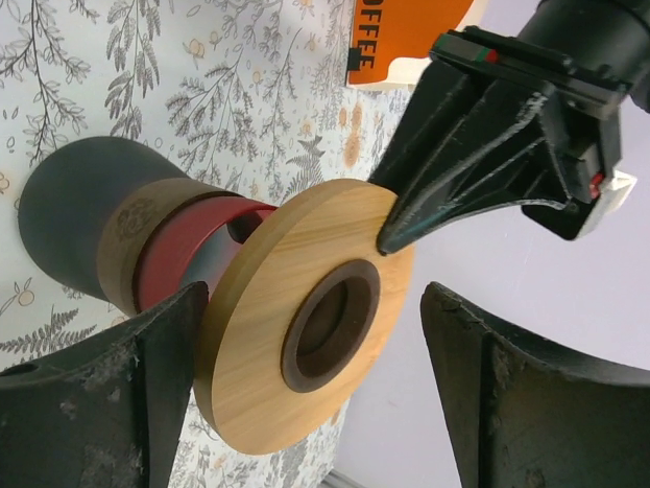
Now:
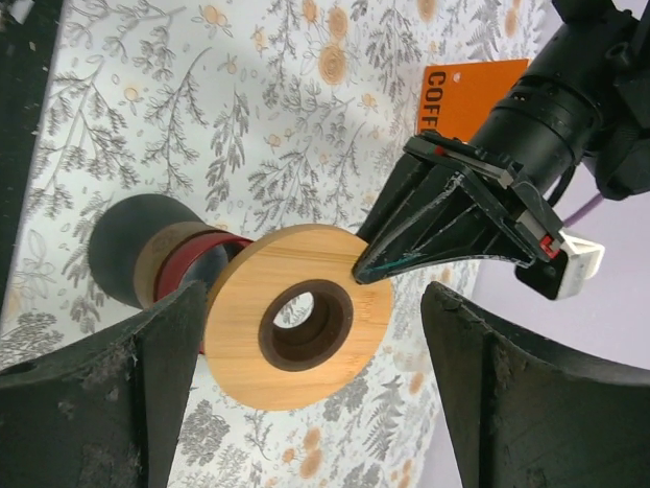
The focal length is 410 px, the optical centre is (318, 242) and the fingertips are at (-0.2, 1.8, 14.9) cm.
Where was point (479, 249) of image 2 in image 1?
[519, 192]
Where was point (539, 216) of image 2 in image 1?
[607, 151]
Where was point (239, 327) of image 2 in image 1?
[258, 364]
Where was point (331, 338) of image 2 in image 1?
[355, 328]
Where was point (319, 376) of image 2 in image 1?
[344, 378]
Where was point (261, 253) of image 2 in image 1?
[288, 240]
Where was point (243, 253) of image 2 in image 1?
[263, 234]
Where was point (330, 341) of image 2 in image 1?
[355, 332]
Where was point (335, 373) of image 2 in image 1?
[359, 365]
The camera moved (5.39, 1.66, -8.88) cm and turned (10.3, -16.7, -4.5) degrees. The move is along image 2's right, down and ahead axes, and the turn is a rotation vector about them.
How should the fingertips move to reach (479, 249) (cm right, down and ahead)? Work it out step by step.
Match in image 1: (519, 192)
Lens distortion: small
Without the rotation = (519, 192) rotated by (-10.3, 16.7, 4.5) degrees = (698, 288)
Shift in x = 698 - 479 = 219 px
Pixels from centre = 698 - 318 = 380 px
Depth = (focal length * move right - pixels from centre * move ahead) / shift = (410 * 5.39 - 380 * (-8.88)) / 219 = (2209.9 - (-3374.4)) / 219 = 5584.3 / 219 = 25.5 cm
Right of the camera = (x - centre x) * depth / focal length = (479 - 318) * 25.5 / 410 = 10.0 cm
Down from the camera = (y - centre y) * depth / focal length = (249 - 242) * 25.5 / 410 = 0.4 cm
From the fingertips = (right, down, depth) - fingertips = (10.0, 0.4, 25.5) - (-0.2, 1.8, 14.9) = (10.2, -1.4, 10.6) cm
Between the fingers? no
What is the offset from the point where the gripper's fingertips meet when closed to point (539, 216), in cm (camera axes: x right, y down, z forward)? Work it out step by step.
Match in image 1: (607, 151)
Lens distortion: small
Without the rotation = (607, 151) rotated by (-10.3, 16.7, 4.5) degrees = (835, 245)
Shift in x = 835 - 539 = 296 px
Pixels from centre = 835 - 318 = 517 px
Depth = (focal length * move right - pixels from centre * move ahead) / shift = (410 * 5.39 - 517 * (-8.88)) / 296 = (2209.9 - (-4590.96)) / 296 = 6800.86 / 296 = 23.0 cm
Right of the camera = (x - centre x) * depth / focal length = (539 - 318) * 23.0 / 410 = 12.4 cm
Down from the camera = (y - centre y) * depth / focal length = (216 - 242) * 23.0 / 410 = -1.5 cm
From the fingertips = (right, down, depth) - fingertips = (12.4, -1.5, 23.0) - (-0.2, 1.8, 14.9) = (12.6, -3.3, 8.1) cm
Between the fingers? no
